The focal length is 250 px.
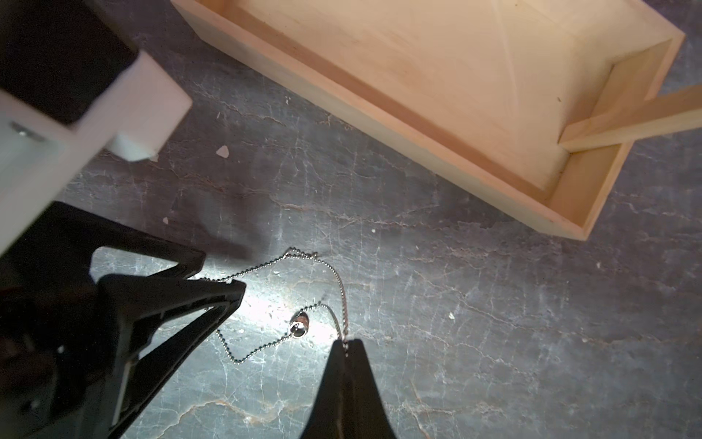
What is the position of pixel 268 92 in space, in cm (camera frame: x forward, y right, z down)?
(18.2, -5.7, -8.4)

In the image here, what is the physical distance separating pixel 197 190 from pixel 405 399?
23.0 cm

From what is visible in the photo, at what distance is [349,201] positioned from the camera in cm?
19.3

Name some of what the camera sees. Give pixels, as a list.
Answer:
- silver bead-chain necklace (298, 327)

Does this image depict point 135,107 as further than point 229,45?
No

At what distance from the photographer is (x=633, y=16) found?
0.17 meters

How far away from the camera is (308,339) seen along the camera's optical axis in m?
0.20

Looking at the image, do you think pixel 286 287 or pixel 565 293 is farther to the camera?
pixel 565 293

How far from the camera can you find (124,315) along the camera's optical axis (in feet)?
0.27

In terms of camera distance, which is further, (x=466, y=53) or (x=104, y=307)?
(x=466, y=53)

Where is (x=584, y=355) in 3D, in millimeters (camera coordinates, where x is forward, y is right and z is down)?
(222, 215, 118)

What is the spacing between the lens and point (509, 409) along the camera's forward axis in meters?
0.22

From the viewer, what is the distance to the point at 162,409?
0.623 feet

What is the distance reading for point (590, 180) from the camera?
18.1 cm

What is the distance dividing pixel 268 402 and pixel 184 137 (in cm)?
20.1

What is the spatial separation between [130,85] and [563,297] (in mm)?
311

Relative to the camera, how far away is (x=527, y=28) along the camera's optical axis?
0.19 meters

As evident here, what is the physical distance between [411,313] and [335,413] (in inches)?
6.08
